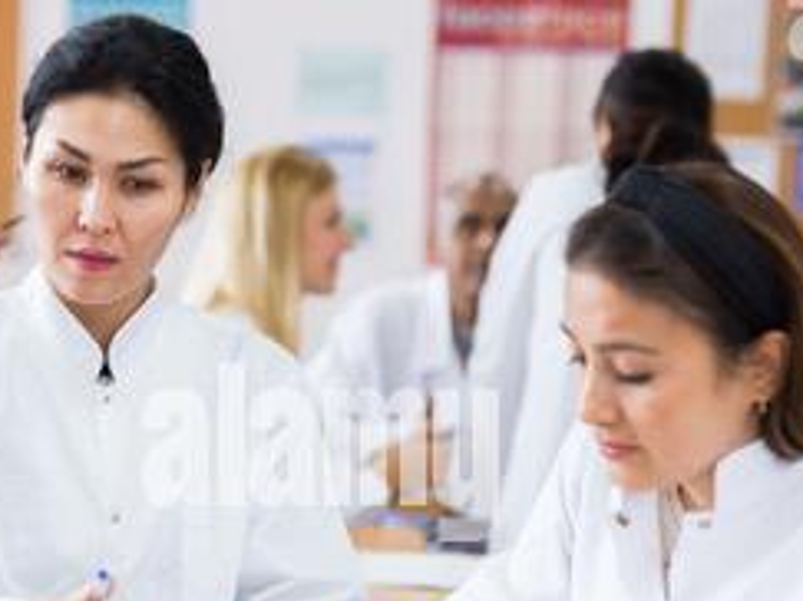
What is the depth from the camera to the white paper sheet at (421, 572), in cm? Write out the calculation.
Opposite edges: (359, 555), (483, 559)
Actual size across the line of sight ~ 15.6 cm
Size in the image = sqrt((483 - 359)**2 + (559 - 555)**2) = 124 px
Focal length ~ 1840 px
Depth = focal length * actual size / size in the image = 1840 * 15.6 / 124 = 231.5 cm
